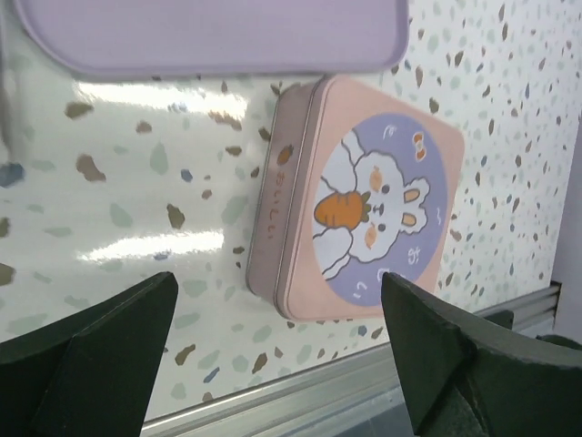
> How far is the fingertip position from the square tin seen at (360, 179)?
14.6 cm
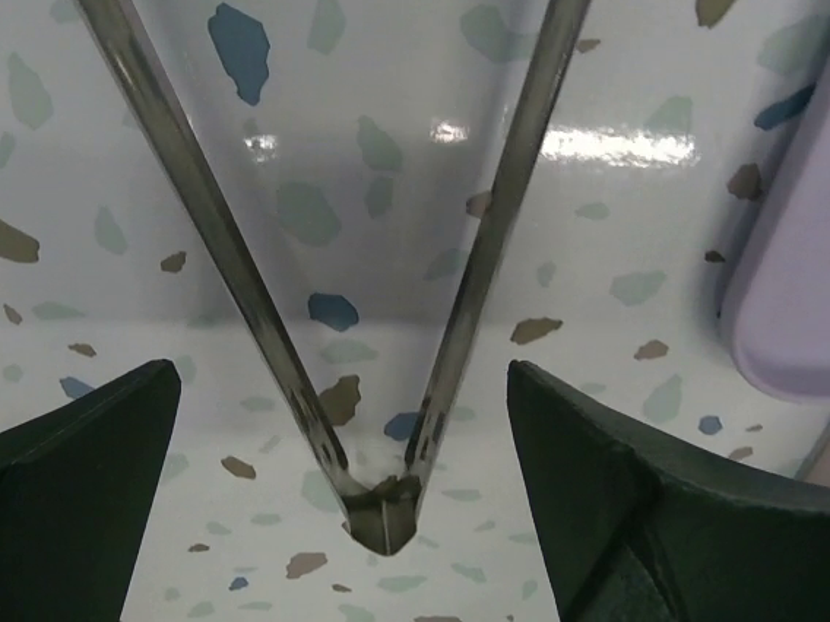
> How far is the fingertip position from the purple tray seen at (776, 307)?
12.6 cm
